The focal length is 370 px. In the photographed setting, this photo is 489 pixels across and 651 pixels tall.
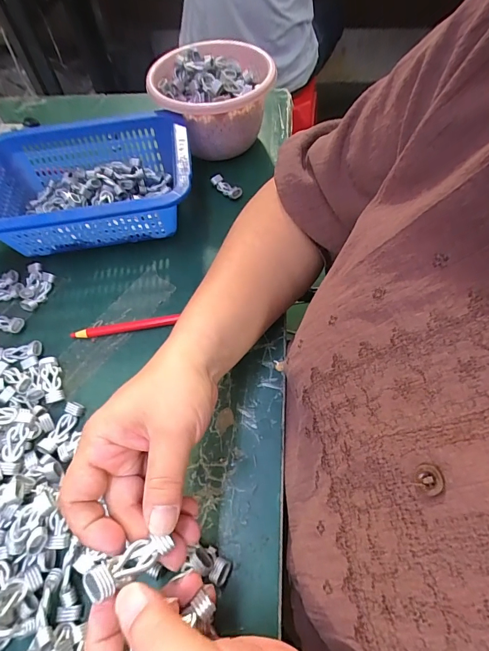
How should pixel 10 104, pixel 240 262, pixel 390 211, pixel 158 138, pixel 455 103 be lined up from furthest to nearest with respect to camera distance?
pixel 10 104
pixel 158 138
pixel 240 262
pixel 390 211
pixel 455 103

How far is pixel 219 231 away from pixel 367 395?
0.951ft

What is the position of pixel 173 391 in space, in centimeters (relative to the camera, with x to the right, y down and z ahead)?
(-4.1, 3.8, 21.1)

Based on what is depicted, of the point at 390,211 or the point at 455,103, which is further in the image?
the point at 390,211

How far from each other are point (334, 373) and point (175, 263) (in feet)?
0.776

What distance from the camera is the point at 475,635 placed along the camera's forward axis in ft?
0.428

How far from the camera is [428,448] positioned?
161 mm

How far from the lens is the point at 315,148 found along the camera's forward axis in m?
0.282

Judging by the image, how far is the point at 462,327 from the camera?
0.170 m

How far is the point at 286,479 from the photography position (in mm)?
280

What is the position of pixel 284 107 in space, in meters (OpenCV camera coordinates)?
(0.059, -0.322, 0.544)

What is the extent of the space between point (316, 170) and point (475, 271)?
0.485 feet

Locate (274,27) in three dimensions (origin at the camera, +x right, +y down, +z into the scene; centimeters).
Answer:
(6.3, -62.6, 77.5)

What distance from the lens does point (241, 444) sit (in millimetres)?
294

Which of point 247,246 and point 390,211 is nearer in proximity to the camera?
point 390,211

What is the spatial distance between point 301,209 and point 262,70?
0.848 ft

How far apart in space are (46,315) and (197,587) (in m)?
0.289

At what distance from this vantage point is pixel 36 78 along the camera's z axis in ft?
4.015

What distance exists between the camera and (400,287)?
19.2 centimetres

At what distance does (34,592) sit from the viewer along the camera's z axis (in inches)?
9.63

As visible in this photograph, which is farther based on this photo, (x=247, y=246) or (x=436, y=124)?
(x=247, y=246)

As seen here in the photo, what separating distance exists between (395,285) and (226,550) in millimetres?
211

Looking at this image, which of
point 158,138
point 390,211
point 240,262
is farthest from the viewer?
point 158,138
